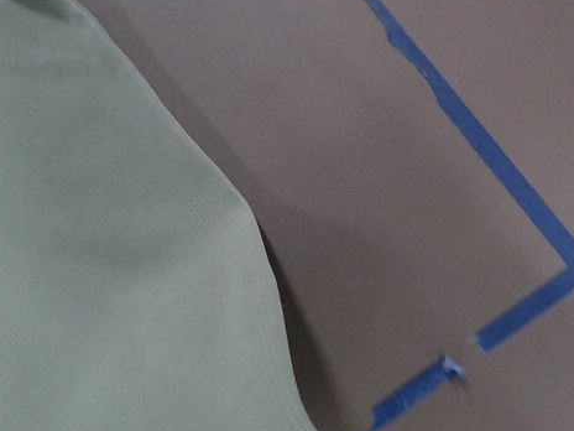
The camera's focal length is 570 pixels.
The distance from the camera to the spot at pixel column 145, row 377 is 0.27 meters.
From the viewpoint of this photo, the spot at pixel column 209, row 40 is 0.30 meters away.
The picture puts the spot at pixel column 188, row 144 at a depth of 0.29 meters.
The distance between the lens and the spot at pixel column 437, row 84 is 0.28 meters.
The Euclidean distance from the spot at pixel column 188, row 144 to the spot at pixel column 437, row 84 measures 0.13 meters.
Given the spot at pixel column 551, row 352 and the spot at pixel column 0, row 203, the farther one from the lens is the spot at pixel column 0, row 203.
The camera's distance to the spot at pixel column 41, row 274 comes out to 0.30 meters.
